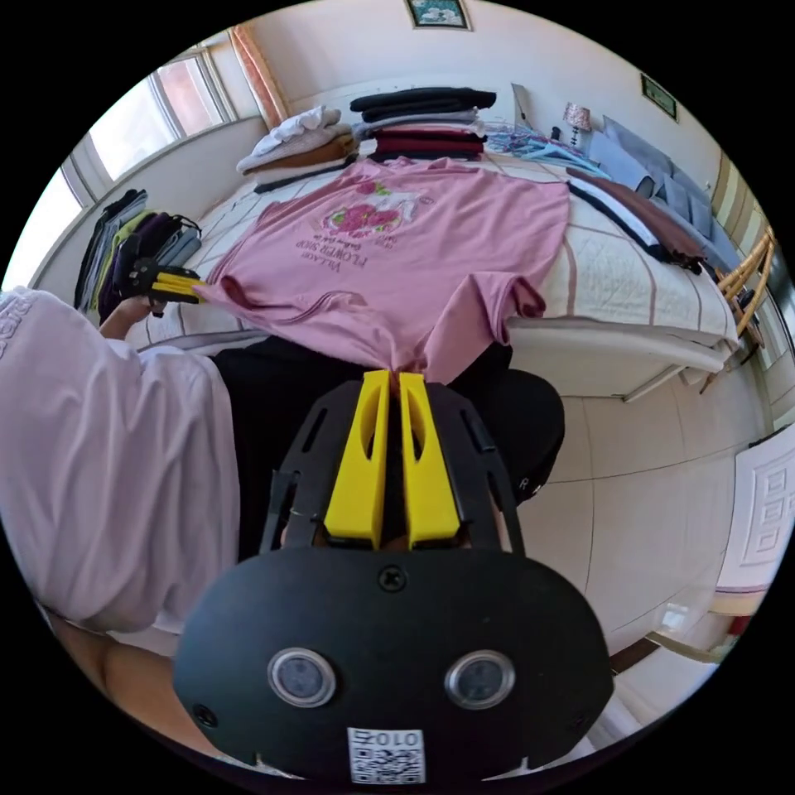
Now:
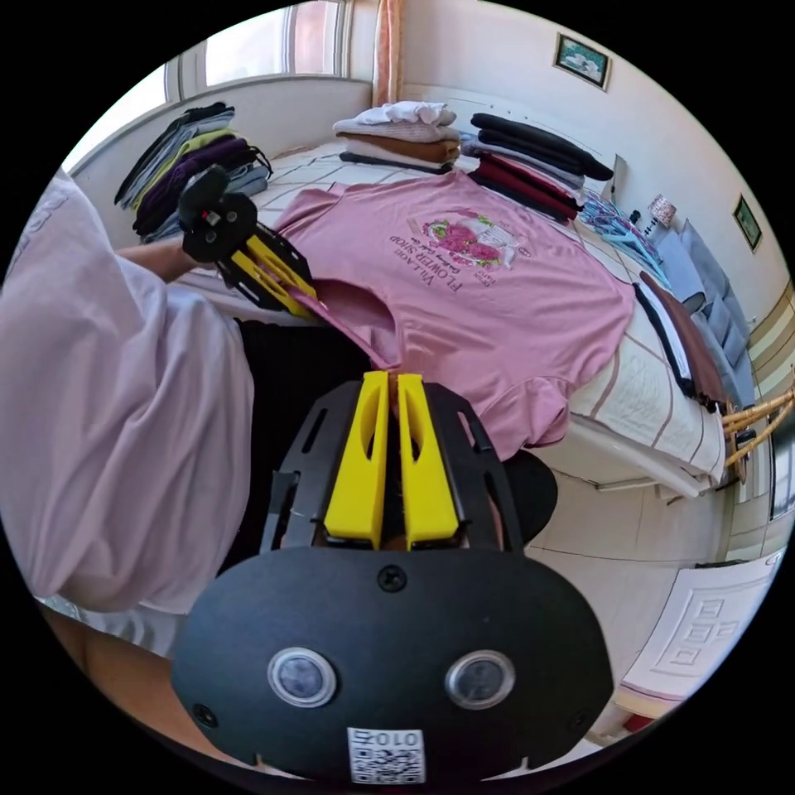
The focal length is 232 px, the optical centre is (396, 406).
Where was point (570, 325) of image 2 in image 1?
[494, 234]
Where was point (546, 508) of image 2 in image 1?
[538, 422]
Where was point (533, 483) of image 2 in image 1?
[510, 398]
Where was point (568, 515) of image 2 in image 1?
[602, 441]
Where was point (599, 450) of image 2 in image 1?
[595, 352]
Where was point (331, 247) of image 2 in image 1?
[256, 267]
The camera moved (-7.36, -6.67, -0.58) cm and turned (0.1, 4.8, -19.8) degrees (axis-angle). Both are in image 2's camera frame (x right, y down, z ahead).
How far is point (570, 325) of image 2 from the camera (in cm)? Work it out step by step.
In image 1: (494, 234)
Lens distortion: too large to triangulate
Estimated depth ≈ 29.9 cm
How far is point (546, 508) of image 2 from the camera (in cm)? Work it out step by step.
In image 1: (538, 422)
Lens distortion: too large to triangulate
Estimated depth ≈ 25.8 cm
